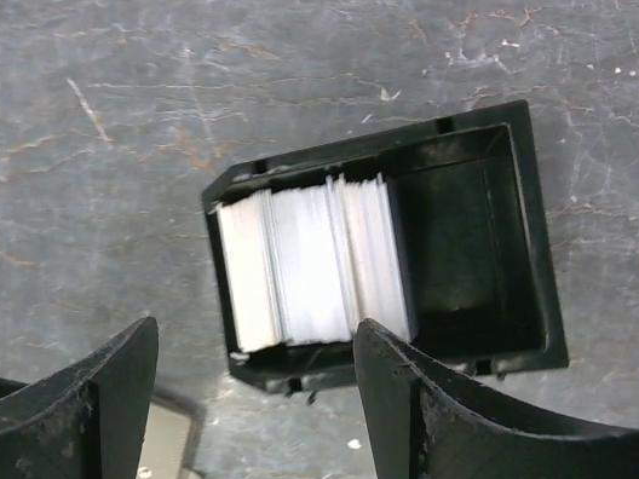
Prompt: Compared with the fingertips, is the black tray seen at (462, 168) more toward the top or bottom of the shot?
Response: top

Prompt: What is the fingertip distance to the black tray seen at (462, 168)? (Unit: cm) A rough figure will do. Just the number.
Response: 20

